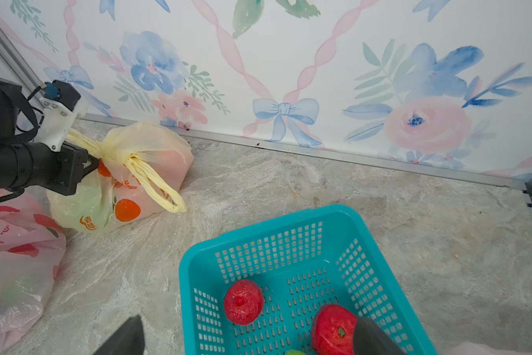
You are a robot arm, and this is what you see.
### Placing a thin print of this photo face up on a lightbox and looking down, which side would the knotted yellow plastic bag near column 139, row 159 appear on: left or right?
Left

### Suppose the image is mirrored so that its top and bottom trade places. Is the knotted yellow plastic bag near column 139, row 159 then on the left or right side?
Left

